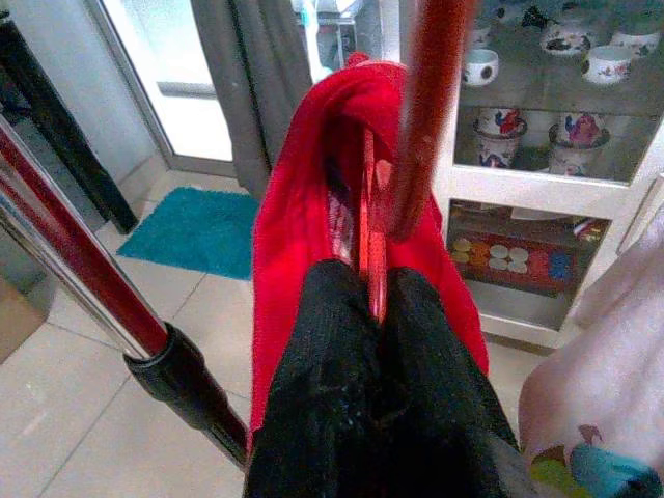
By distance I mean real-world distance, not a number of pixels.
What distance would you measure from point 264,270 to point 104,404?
104.5 cm

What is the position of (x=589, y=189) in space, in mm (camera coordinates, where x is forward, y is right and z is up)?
(576, 364, 75)

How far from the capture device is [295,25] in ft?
2.808

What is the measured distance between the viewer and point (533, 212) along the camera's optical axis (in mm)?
698

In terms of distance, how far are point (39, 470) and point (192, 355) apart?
989 mm

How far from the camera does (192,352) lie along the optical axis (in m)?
0.203

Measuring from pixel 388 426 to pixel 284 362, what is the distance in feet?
0.060

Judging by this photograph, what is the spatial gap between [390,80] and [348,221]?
0.043 m

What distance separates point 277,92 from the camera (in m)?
0.926

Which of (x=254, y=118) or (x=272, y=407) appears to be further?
(x=254, y=118)

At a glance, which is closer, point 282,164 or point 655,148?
point 282,164

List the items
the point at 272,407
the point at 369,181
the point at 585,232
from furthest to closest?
the point at 585,232 > the point at 369,181 > the point at 272,407

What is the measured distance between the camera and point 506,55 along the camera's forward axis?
60.3cm

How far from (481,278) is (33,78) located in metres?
1.199

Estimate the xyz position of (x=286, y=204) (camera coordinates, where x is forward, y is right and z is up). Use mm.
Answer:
(134, -13, 12)

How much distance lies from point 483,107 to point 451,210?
0.187m

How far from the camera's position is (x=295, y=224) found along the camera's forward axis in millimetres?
134

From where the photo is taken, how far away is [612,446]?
0.254 meters

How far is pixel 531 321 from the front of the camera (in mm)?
820

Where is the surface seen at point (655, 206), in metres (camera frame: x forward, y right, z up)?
(0.544, 0.430, 0.048)

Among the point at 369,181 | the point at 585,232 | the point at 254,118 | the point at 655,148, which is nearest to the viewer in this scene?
the point at 369,181

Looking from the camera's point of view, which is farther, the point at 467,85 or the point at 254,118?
the point at 254,118

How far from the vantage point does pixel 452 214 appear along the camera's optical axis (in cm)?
73.8
